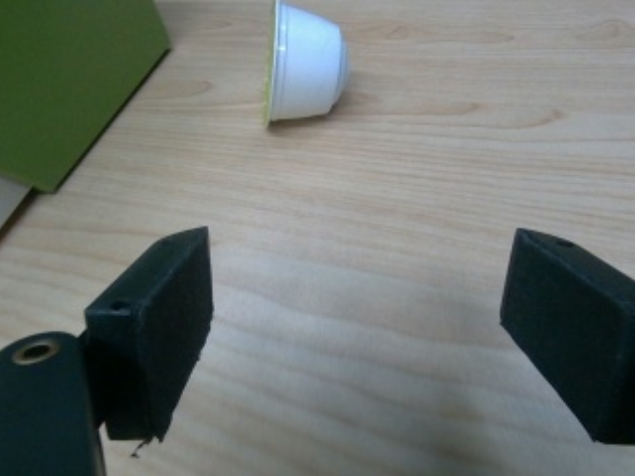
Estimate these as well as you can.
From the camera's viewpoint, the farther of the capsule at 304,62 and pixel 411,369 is the capsule at 304,62.
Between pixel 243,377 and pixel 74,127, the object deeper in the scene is pixel 74,127.
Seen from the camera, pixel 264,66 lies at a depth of 23.3 centimeters.
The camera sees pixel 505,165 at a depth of 16.9 centimeters.
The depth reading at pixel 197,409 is 12.7 centimeters.
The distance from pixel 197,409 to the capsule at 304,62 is 13.4 centimeters.
